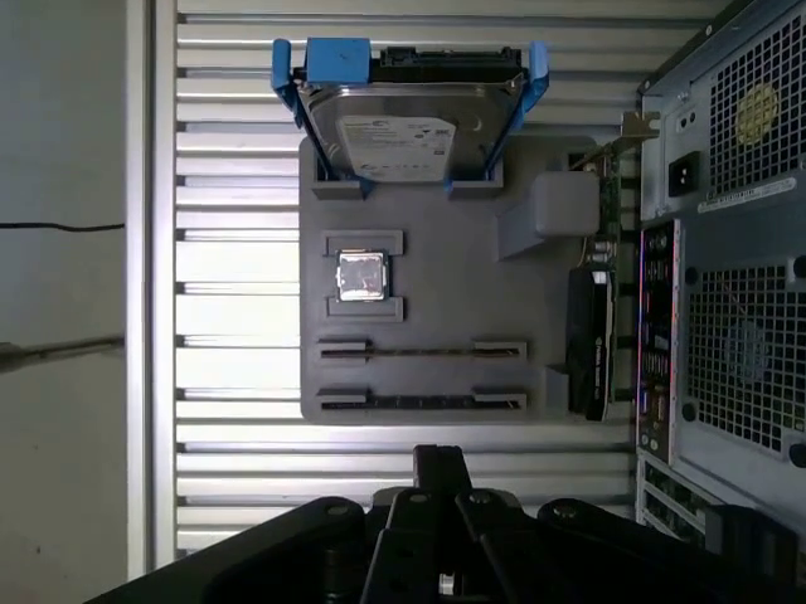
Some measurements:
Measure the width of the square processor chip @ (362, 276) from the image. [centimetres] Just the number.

3.5

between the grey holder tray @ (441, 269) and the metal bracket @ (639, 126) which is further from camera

grey holder tray

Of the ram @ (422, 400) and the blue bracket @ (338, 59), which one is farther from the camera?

ram

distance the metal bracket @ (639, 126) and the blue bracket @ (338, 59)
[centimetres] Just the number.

14.6

